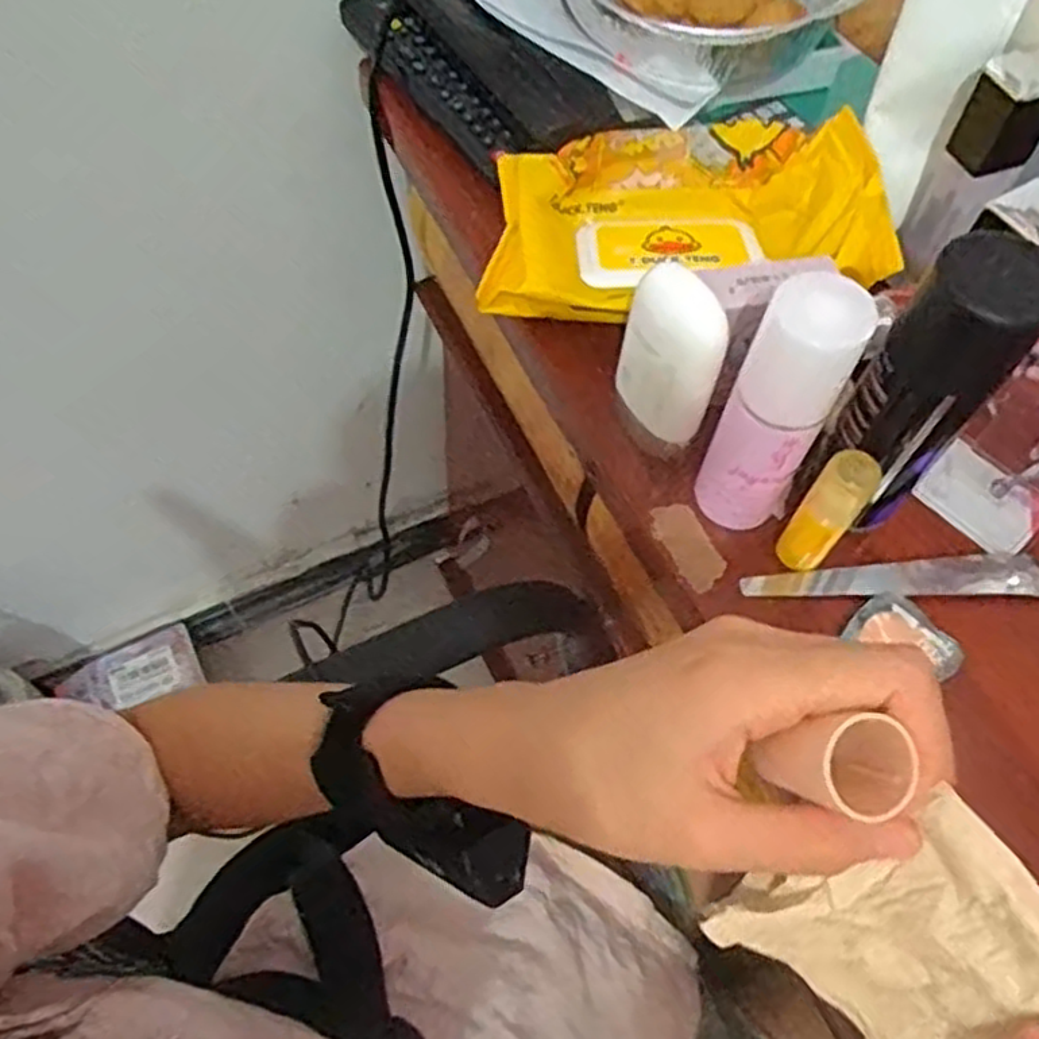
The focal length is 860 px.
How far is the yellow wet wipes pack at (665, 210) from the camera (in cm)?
44.8
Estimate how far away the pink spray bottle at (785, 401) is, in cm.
34.6
